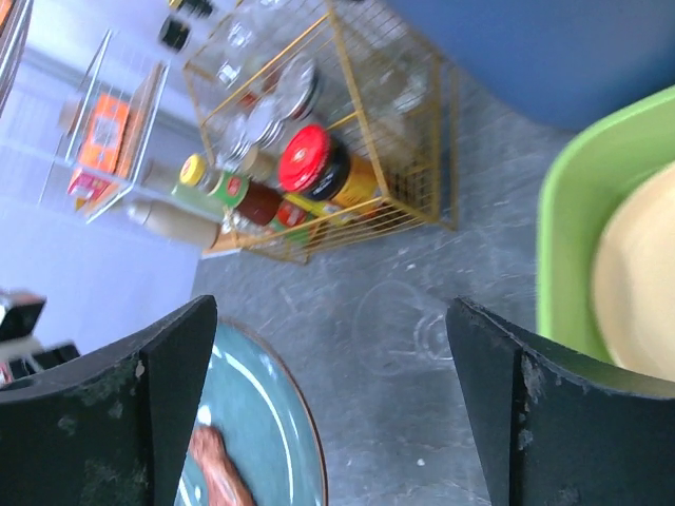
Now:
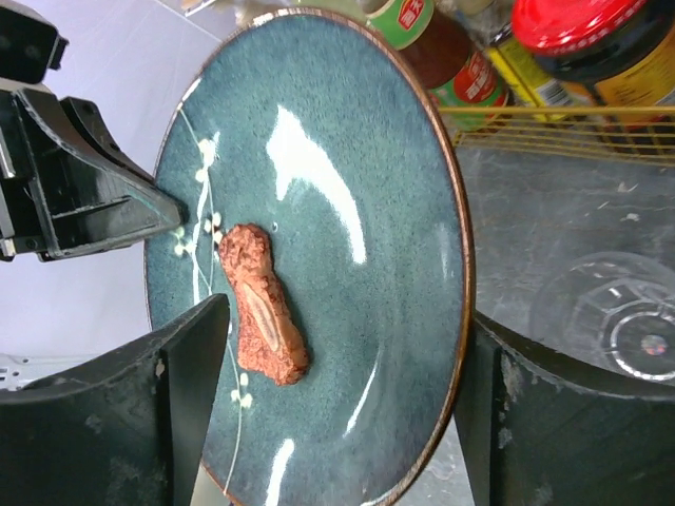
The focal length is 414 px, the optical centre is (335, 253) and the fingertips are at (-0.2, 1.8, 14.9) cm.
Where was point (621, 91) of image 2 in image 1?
[348, 198]
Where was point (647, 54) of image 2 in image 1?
[346, 178]
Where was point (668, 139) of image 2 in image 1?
[395, 213]
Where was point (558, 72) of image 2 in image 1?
[314, 197]
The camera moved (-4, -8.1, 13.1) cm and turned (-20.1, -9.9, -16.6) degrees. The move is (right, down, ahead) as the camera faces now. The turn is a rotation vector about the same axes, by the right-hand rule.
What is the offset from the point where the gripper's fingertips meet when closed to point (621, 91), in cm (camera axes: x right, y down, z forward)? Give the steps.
Match in image 1: (348, 198)
Lens distortion: small
With the camera's turn undone = (348, 198) rotated by (20.1, 9.9, 16.6) degrees = (467, 53)
Parallax in x = 467 − 621 = -154 px
Pixels from centre = 467 − 335 = 132 px
Depth = (focal length × move right − pixels from centre × move ahead) ÷ parallax = (414 × (-4) − 132 × 13.1) ÷ (-154) = (-1656 − 1729.2) ÷ (-154) = -3385.2 ÷ (-154) = 22.0 cm
Right of the camera ≈ 15.4 cm
Down from the camera ≈ -8.8 cm
Offset = (right, down, depth) − fingertips = (15.4, -8.8, 22.0) − (-0.2, 1.8, 14.9) = (15.6, -10.6, 7.1) cm
Between the fingers? no
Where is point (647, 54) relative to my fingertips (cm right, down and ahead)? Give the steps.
Match in image 1: (346, 178)
Lens distortion: small
With the camera's turn undone = (346, 178) rotated by (20.1, 9.9, 16.6) degrees = (473, 27)
Parallax in x = 473 − 647 = -174 px
Pixels from centre = 473 − 335 = 138 px
Depth = (focal length × move right − pixels from centre × move ahead) ÷ parallax = (414 × (-4) − 138 × 13.1) ÷ (-174) = (-1656 − 1807.8) ÷ (-174) = -3463.8 ÷ (-174) = 19.9 cm
Right of the camera ≈ 15.2 cm
Down from the camera ≈ -9.7 cm
Offset = (right, down, depth) − fingertips = (15.2, -9.7, 19.9) − (-0.2, 1.8, 14.9) = (15.4, -11.5, 5.0) cm
Between the fingers? no
